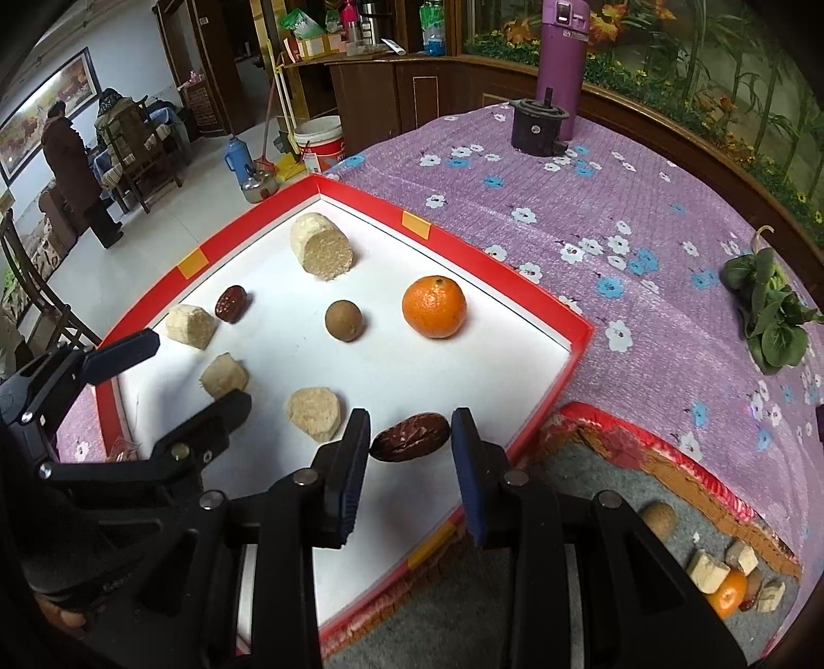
Moving the red-rimmed white tray at <572, 330> horizontally to reach the brown round fruit at <344, 320>: right or left?
Answer: left
left or right: which way should the red date at <230, 302> move to be centred horizontally in the shot?
Answer: right
Is the measured width of the brown round fruit at <344, 320> above 0.06 metres?
Answer: No.
For reaching the red date at <230, 302>, does the dark date at <410, 444> go up or down in the picture?
Answer: up
For moving the brown round fruit at <344, 320> to the dark date at <410, 444>, state the direction in the image: up or down.
Answer: down
On screen, must the red-rimmed white tray at <572, 330> move down or up to reach the dark date at <410, 444>?
Answer: down
Compared to the red date at <230, 302>, does the dark date at <410, 444> lie to the left or the right in this wrist-camera image?
Answer: right
